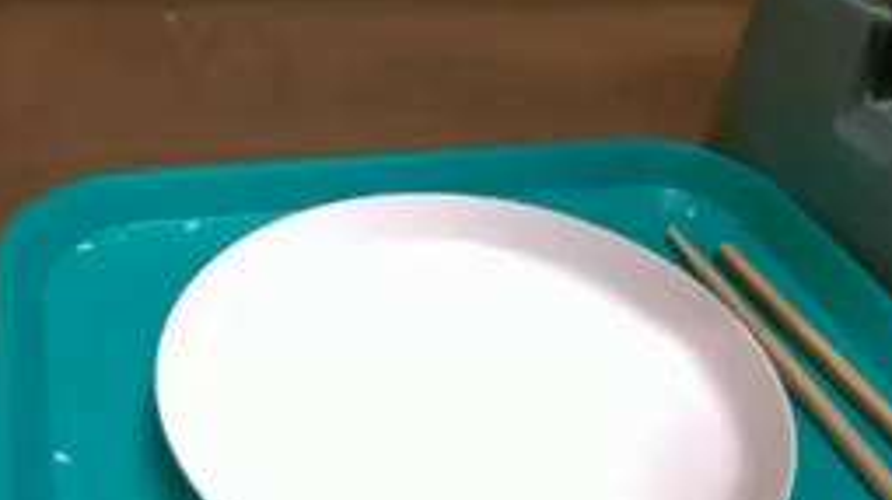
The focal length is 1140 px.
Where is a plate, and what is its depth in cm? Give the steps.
Position in the image: (473, 407)
Edge pixels: (159, 423), (792, 423)
Apparent size = 792 - 159 = 633 px
Physical size: about 18.3 cm
Depth = focal length * physical size / apparent size = 1140 * 18.3 / 633 = 33.0 cm
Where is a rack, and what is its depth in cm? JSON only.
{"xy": [841, 43], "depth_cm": 42.9}
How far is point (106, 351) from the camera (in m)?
0.360
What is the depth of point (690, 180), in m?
0.472
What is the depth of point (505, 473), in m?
0.326
